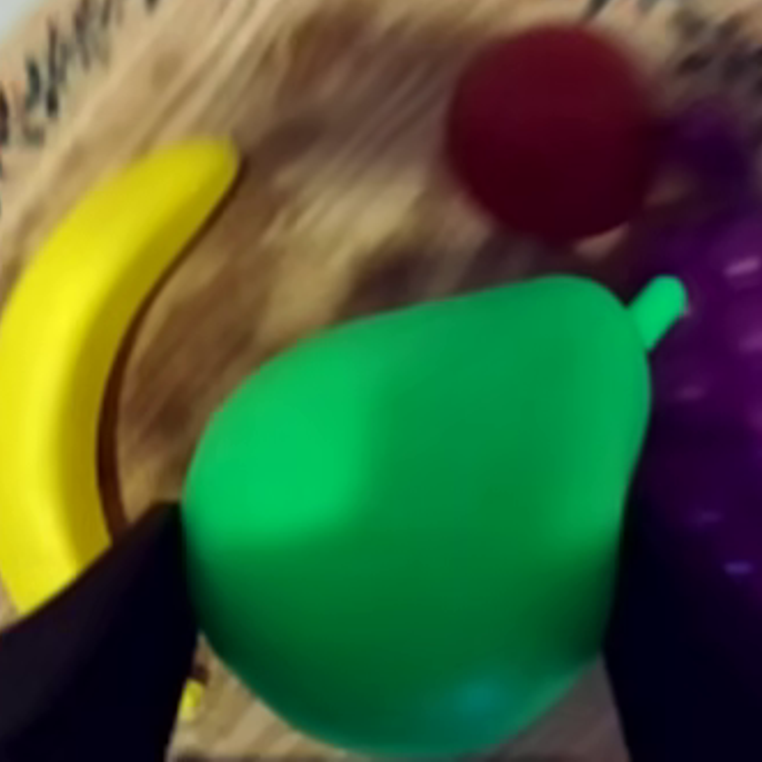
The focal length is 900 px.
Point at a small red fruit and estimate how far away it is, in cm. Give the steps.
Position in the image: (553, 125)
Endpoints: (511, 38), (594, 236)
Span in the image = sqrt((594 - 511)**2 + (236 - 38)**2) = 215 px
Physical span ~ 4.4 cm
Distance from the camera = focal length * physical span / span in the image = 900 * 4.4 / 215 = 18.4 cm
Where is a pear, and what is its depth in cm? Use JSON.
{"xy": [417, 498], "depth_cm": 10.6}
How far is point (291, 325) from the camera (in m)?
0.223
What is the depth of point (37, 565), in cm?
19.9
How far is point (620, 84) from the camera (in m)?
0.172
